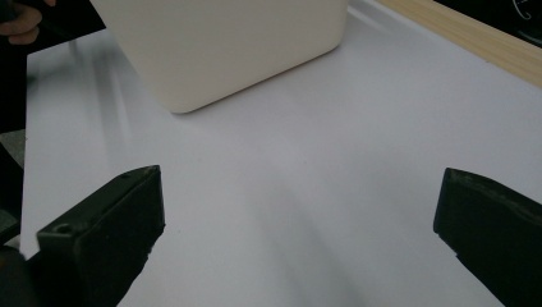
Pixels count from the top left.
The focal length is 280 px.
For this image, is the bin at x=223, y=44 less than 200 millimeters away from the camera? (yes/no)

No.

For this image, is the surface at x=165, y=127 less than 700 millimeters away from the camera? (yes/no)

Yes.

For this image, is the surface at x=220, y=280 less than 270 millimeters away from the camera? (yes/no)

Yes.

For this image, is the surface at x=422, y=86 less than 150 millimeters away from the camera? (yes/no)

No.

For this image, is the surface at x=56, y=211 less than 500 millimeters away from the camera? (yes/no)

Yes.

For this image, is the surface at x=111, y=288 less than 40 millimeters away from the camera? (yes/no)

No.

